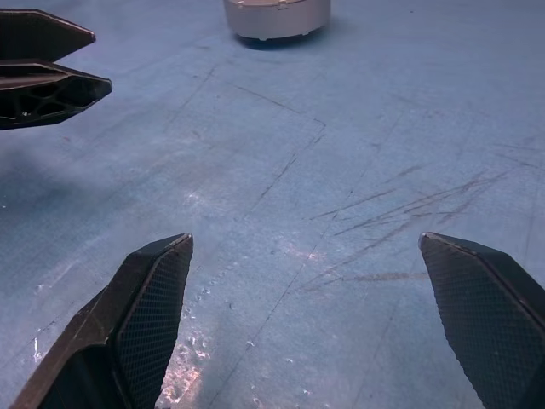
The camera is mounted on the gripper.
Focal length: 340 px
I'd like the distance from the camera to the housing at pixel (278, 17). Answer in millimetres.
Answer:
270 millimetres
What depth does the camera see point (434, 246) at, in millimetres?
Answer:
94 millimetres
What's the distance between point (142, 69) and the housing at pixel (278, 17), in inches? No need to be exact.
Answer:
5 inches
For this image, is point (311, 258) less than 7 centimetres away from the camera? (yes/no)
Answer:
no
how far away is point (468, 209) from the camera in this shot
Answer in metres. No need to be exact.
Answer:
0.15 metres
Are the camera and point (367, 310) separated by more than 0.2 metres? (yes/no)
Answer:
no
